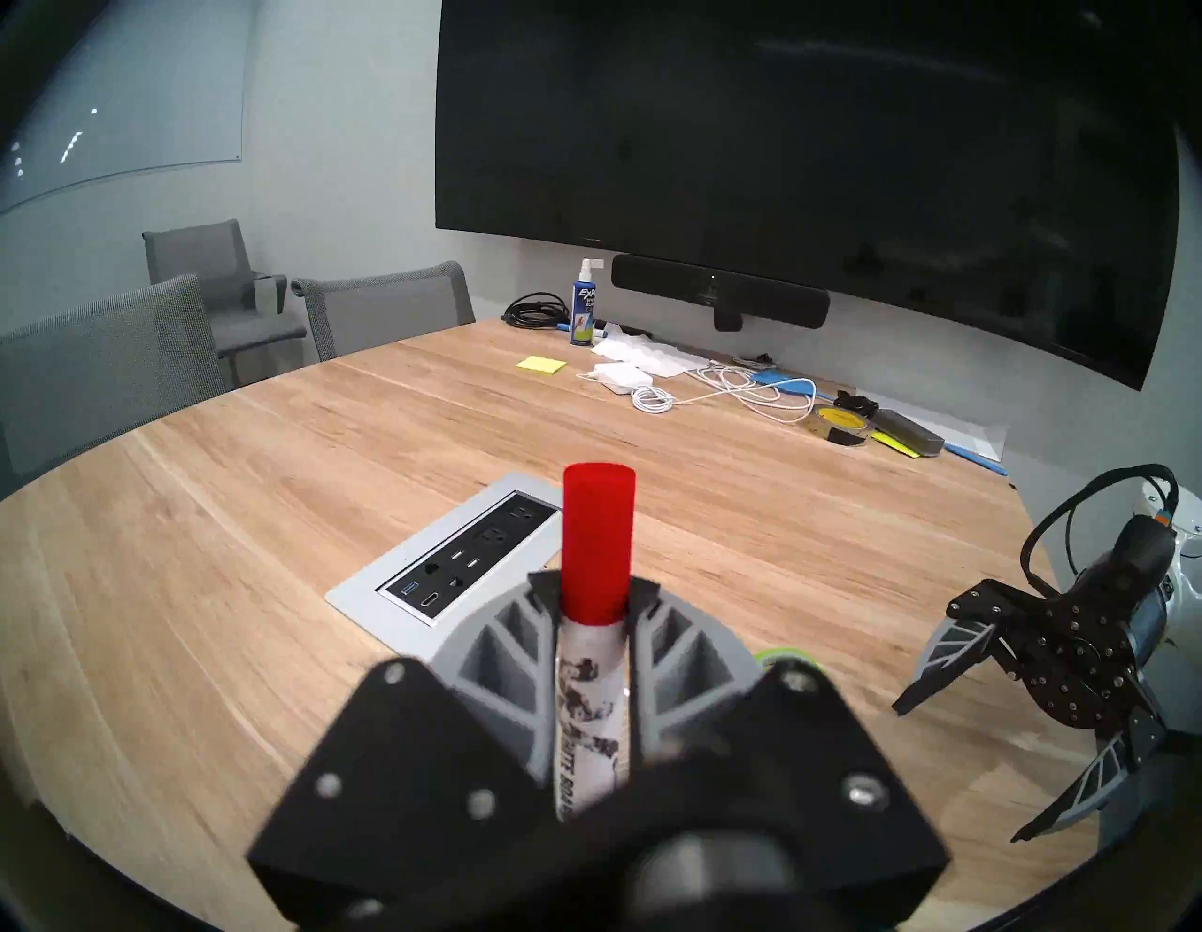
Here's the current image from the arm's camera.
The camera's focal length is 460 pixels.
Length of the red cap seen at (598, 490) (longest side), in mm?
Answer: Approximately 38 mm.
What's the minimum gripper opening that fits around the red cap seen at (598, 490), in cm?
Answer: Approximately 1.5 cm.
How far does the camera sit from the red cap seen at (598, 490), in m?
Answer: Approximately 0.097 m.
